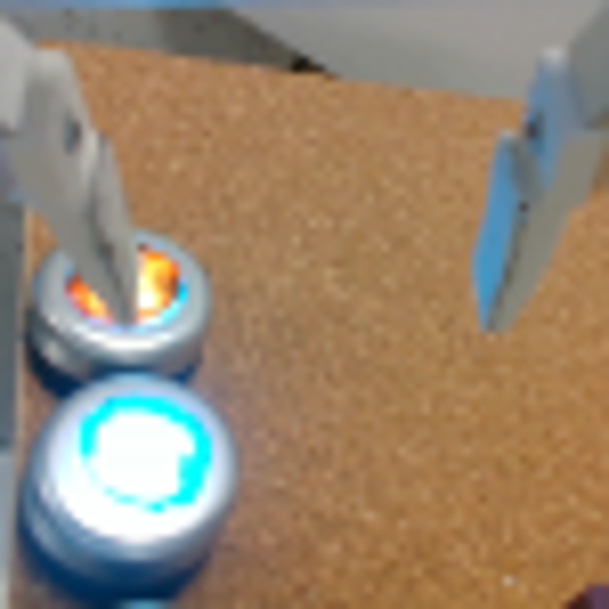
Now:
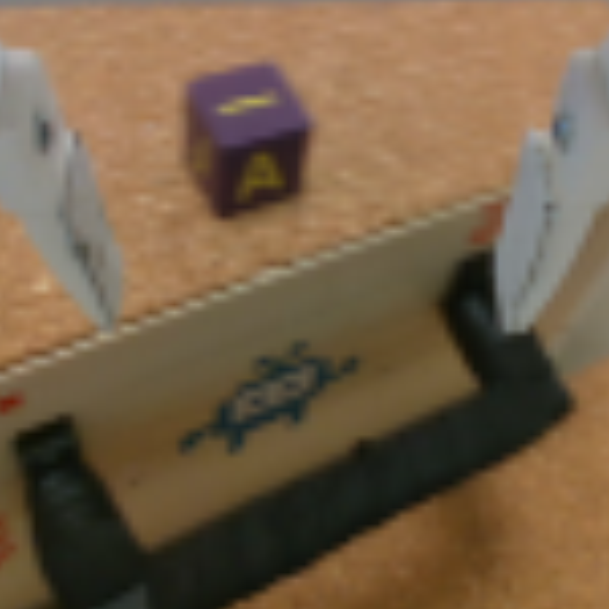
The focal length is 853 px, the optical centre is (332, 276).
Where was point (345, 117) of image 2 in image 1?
out of view
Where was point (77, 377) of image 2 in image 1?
out of view
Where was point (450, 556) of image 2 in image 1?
out of view
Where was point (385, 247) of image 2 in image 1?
out of view
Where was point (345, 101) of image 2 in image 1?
out of view
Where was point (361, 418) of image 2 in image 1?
out of view
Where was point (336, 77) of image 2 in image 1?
out of view
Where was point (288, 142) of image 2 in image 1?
out of view
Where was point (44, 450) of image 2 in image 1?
out of view
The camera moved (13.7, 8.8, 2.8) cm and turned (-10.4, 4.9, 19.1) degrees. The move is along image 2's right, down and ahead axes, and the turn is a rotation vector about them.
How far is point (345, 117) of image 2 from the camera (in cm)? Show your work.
Match in image 1: out of view, so can't triangulate
Depth by eye ≈ 34.4 cm
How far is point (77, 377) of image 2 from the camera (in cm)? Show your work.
Match in image 1: out of view, so can't triangulate
Depth by eye ≈ 28.4 cm
